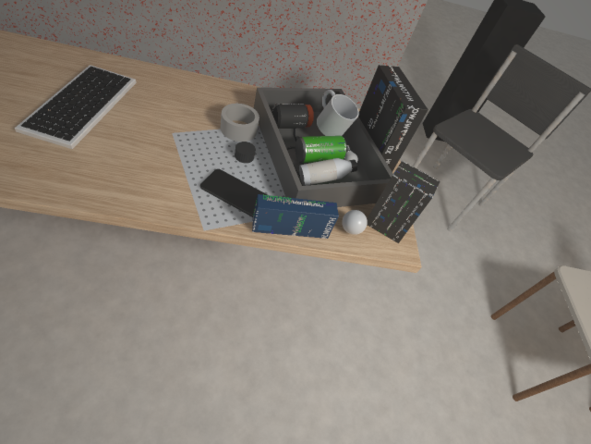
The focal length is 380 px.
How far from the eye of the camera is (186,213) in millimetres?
815

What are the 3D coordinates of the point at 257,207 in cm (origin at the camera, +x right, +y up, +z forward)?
(-7.8, 2.9, 76.6)

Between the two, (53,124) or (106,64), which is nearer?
(53,124)

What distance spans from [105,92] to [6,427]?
1.109 meters

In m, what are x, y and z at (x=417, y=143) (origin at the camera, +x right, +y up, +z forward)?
(0.869, 0.554, 2.687)

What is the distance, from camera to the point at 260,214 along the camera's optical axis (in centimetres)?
77.4

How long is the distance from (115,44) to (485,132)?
183.9 cm

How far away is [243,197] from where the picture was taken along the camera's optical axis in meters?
0.867

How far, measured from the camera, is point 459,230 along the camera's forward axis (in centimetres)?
222.9

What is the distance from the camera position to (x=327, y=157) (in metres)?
0.970

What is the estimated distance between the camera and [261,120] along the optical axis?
3.354ft

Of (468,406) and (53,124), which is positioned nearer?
(53,124)

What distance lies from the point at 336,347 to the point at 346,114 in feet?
3.343

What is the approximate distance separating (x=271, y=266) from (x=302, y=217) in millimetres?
1036

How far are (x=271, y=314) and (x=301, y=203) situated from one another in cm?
96.8

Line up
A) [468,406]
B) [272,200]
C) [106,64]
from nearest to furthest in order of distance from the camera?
[272,200] < [106,64] < [468,406]

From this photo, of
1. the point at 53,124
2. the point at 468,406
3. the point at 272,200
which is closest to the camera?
the point at 272,200

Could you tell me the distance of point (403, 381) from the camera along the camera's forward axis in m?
1.589

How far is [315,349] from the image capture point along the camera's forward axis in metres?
1.593

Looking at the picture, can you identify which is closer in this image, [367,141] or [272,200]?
[272,200]

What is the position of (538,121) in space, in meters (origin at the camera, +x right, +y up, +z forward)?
(1.273, 0.524, 1.979)

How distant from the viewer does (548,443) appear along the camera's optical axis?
1560 mm

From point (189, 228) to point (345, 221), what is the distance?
1.115 feet
